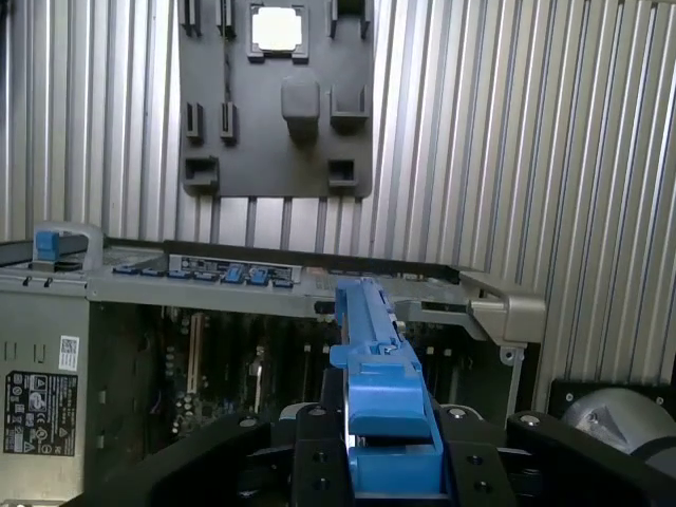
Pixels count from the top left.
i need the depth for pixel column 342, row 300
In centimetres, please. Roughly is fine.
Roughly 22 centimetres.
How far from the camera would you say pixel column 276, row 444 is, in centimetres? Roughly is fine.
Roughly 11 centimetres.
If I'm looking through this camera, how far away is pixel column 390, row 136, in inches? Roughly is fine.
Roughly 18 inches.
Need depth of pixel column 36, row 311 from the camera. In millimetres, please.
Roughly 299 millimetres.
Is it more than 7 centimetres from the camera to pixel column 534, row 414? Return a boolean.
True
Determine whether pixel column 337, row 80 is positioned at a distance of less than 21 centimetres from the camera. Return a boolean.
False
